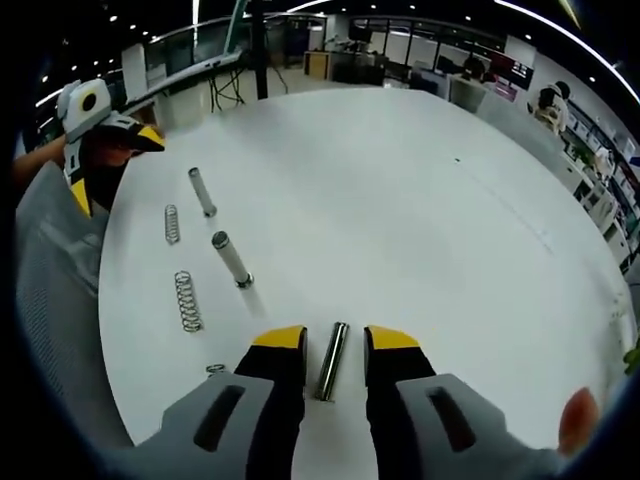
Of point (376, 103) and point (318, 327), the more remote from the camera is point (376, 103).
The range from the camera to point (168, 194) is 23.4 cm.
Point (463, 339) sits 13.6 cm from the camera.
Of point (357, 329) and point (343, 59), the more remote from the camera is point (343, 59).
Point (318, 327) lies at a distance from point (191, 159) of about 33.6 cm.
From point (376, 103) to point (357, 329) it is 58.8 cm.
